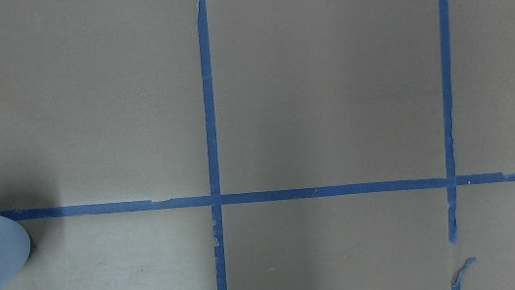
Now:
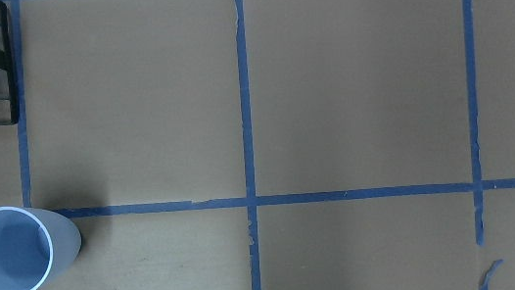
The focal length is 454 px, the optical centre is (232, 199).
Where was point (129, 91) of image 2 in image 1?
[80, 80]
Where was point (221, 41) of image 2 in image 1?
[181, 25]
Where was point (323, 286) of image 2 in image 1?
[292, 288]
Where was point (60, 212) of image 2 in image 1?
[5, 214]
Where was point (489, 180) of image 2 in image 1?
[462, 176]
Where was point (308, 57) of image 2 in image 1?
[276, 44]
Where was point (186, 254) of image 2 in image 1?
[146, 257]
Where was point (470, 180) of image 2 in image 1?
[444, 176]
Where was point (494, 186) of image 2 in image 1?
[468, 182]
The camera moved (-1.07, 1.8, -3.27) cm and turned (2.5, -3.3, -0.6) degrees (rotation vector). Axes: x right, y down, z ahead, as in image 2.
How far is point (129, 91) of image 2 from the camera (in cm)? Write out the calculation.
Same point in image 1: (80, 80)
Lens distortion: small
With the camera's turn undone = (80, 80) rotated by (-2.5, 3.3, 0.6) degrees = (111, 101)
Parallax in x = 111 - 129 = -18 px
Pixels from centre = 111 - 232 = -121 px
Depth = (focal length * move right - pixels from centre * move ahead) / parallax = (454 * (-1.07) - (-121) * (-3.27)) / (-18) = (-485.78 - 395.67) / (-18) = -881.45 / (-18) = 49.0 cm
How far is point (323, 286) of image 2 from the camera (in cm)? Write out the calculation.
Same point in image 1: (292, 288)
Lens distortion: small
With the camera's turn undone = (292, 288) rotated by (-2.5, 3.3, 0.6) degrees = (318, 310)
Parallax in y = 310 - 286 = 24 px
Pixels from centre = 310 - 199 = 111 px
Depth = (focal length * move down - pixels from centre * move ahead) / parallax = (454 * 1.8 - 111 * (-3.27)) / 24 = (817.2 - (-362.97)) / 24 = 1180.17 / 24 = 49.2 cm
